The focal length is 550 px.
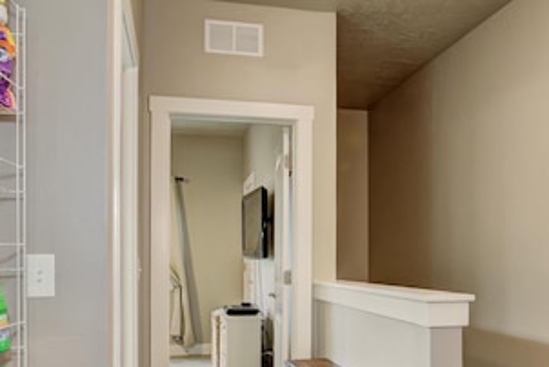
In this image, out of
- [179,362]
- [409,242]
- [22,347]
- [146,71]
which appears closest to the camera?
[22,347]

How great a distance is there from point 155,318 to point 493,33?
265 cm

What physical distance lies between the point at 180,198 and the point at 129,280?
4433mm

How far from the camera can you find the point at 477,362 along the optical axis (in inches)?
132

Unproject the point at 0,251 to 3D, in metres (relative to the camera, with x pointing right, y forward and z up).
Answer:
(-0.70, 1.43, -0.18)

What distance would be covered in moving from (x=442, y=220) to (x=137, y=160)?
2288 mm

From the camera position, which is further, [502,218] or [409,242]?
[409,242]

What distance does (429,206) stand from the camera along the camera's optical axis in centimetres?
420

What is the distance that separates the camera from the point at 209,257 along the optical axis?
6810 millimetres

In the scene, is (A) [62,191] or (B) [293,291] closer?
(A) [62,191]

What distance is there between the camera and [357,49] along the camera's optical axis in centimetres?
415

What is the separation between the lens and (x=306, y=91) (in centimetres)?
333

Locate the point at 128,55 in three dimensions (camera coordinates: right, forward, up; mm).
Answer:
(-585, 2353, 503)

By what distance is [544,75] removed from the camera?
2957mm

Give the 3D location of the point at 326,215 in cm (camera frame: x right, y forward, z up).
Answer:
(31, 326, -20)

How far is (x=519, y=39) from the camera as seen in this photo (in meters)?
3.22

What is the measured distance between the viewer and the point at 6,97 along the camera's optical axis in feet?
4.54

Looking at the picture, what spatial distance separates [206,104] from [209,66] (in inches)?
9.1

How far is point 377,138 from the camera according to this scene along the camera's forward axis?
552cm

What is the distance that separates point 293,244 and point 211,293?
377cm

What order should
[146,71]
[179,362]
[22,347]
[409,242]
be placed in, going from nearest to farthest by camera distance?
[22,347]
[146,71]
[409,242]
[179,362]

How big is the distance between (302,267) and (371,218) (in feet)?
8.24

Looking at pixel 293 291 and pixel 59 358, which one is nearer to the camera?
pixel 59 358
